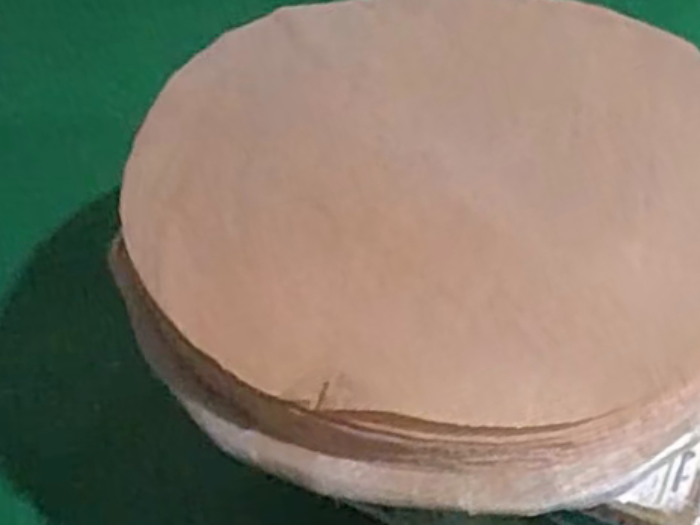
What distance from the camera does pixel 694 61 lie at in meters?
0.799

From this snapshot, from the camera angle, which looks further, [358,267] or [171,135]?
[171,135]

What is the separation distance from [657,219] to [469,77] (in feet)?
0.757

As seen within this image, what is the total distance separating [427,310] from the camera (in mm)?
607

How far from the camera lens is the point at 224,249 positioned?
66.4 cm

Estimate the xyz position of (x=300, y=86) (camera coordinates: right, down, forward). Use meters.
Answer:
(-0.043, -0.160, 0.798)

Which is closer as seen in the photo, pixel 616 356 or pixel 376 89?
pixel 616 356

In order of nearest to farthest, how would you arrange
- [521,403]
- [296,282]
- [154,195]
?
1. [521,403]
2. [296,282]
3. [154,195]

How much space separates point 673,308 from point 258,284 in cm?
29.5

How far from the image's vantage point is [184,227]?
687mm

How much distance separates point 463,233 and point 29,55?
1.103 meters

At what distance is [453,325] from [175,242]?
0.223m

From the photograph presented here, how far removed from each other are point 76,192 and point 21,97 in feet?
0.668

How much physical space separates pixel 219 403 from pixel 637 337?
0.962 feet

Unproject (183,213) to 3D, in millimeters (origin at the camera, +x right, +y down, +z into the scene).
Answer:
(-127, -38, 695)

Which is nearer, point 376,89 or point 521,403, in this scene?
point 521,403

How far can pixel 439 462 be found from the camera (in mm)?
574

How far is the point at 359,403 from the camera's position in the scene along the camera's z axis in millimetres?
554

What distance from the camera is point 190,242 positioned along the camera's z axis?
2.213 feet

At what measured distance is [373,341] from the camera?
0.592 metres

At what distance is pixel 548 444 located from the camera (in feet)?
1.833

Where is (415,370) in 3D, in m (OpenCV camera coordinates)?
(0.044, 0.071, 0.574)

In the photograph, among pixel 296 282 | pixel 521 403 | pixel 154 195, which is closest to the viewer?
pixel 521 403
